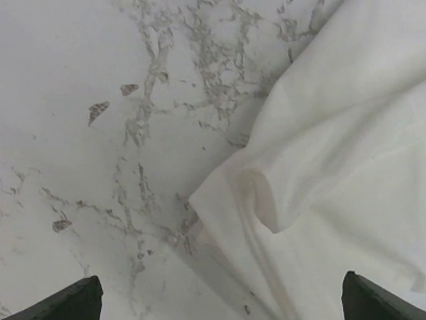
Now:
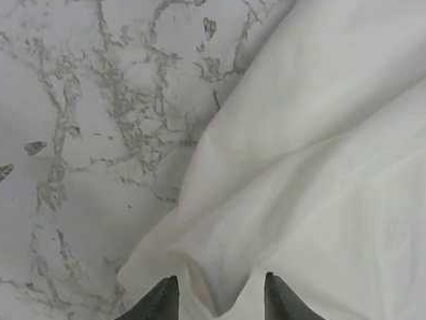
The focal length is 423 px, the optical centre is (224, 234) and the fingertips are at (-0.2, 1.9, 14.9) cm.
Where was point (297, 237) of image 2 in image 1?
[355, 180]
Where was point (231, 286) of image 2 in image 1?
[292, 207]
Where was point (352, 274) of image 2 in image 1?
[405, 224]
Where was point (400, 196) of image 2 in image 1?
out of view
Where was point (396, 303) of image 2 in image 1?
out of view
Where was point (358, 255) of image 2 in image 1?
[413, 207]
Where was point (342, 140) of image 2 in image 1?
[407, 92]
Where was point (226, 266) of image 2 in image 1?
[289, 189]
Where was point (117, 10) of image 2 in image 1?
out of view
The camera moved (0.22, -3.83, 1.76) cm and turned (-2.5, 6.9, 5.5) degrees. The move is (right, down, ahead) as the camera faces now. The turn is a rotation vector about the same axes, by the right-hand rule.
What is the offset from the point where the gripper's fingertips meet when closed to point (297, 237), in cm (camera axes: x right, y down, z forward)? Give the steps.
Same point in image 1: (355, 180)
Lens distortion: small
With the camera's turn undone = (355, 180) rotated by (2.5, -6.9, -5.5) degrees = (295, 153)
Disparity in y = 153 - 237 = -84 px
Pixels from centre = 153 - 234 = -81 px
Depth = (focal length × move down - pixels from centre × move ahead) / disparity = (423 × (-3.83) - (-81) × 1.76) / (-84) = (-1620.09 - (-142.56)) / (-84) = -1477.53 / (-84) = 17.6 cm
Right of the camera = (x - centre x) × depth / focal length = (297 - 224) × 17.6 / 423 = 3.0 cm
Down from the camera = (y - centre y) × depth / focal length = (237 - 234) × 17.6 / 423 = 0.1 cm
Offset = (right, down, depth) - fingertips = (3.0, 0.1, 17.6) - (-0.2, 1.9, 14.9) = (3.2, -1.8, 2.7) cm
Would closing now pinch that exact spot? no
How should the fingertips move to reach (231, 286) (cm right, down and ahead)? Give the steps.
Same point in image 1: (292, 207)
Lens distortion: small
With the camera's turn undone = (292, 207) rotated by (2.5, -6.9, -5.5) degrees = (237, 185)
Disparity in y = 185 - 286 = -101 px
Pixels from centre = 185 - 234 = -49 px
Depth = (focal length × move down - pixels from centre × move ahead) / disparity = (423 × (-3.83) - (-49) × 1.76) / (-101) = (-1620.09 - (-86.24)) / (-101) = -1533.85 / (-101) = 15.2 cm
Right of the camera = (x - centre x) × depth / focal length = (231 - 224) × 15.2 / 423 = 0.3 cm
Down from the camera = (y - centre y) × depth / focal length = (286 - 234) × 15.2 / 423 = 1.9 cm
Offset = (right, down, depth) - fingertips = (0.3, 1.9, 15.2) - (-0.2, 1.9, 14.9) = (0.5, 0.0, 0.3) cm
Would closing now pinch that exact spot? yes
